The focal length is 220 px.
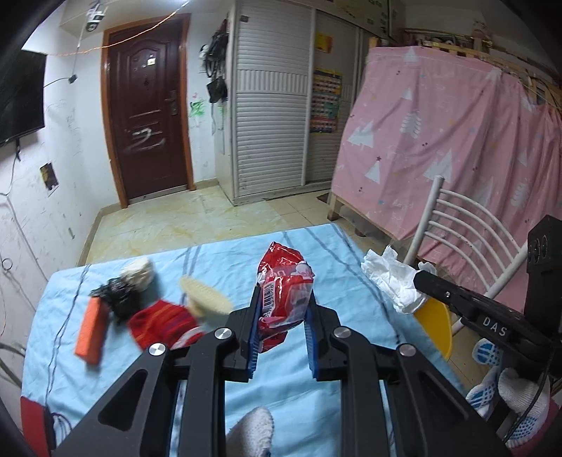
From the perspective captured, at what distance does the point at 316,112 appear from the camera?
1850mm

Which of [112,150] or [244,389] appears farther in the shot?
[112,150]

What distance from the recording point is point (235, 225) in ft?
5.697

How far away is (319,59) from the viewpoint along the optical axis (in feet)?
4.898

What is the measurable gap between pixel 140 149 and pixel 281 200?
1.610m

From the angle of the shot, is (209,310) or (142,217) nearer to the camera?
(209,310)

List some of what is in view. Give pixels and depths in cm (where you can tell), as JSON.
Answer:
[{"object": "red snack wrapper", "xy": [283, 292], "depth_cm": 9.6}, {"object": "pink curtain", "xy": [439, 123], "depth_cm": 88.0}, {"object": "orange block", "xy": [91, 329]}, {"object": "tissue", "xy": [393, 281], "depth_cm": 16.5}, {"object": "blue-clothed table", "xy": [218, 260], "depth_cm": 30.9}, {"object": "white fluffy ball", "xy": [139, 272], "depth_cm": 22.9}]

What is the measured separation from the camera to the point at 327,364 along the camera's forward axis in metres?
0.066

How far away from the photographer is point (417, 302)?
0.148 m

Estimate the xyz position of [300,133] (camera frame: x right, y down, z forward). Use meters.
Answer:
(0.176, -1.009, 1.868)

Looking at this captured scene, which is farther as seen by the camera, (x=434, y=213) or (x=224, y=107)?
(x=224, y=107)

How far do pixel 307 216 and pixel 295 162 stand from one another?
0.577 meters

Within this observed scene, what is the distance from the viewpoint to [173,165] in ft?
6.710

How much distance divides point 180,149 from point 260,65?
1.215m

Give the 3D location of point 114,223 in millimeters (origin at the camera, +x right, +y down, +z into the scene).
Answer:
(-1684, -163, 1682)

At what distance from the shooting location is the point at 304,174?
2158mm

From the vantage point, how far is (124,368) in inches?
6.20

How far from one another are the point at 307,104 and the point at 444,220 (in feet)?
5.000
